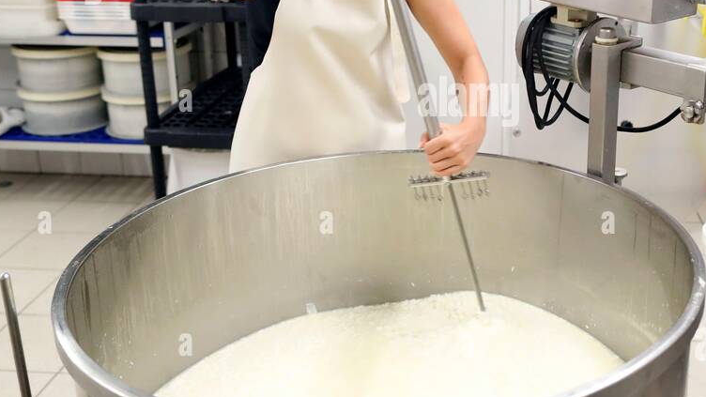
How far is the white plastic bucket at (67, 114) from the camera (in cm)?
328.7
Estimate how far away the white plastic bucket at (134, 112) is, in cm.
320.5
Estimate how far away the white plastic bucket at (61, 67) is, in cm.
323.6
